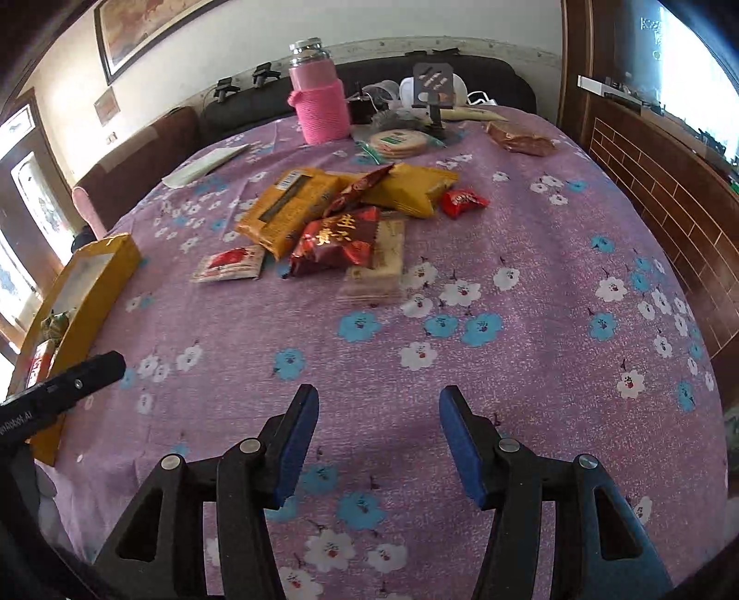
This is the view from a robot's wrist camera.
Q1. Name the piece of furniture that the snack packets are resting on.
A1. a cloth-covered table

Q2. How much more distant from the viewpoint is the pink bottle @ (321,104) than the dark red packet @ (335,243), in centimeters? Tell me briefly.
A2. I'd say 14.4 centimetres.

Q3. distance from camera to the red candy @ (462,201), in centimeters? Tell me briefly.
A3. Somewhere near 21.8 centimetres.

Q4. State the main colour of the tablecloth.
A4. The tablecloth is mainly purple.

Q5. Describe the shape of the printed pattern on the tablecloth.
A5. flower-shaped

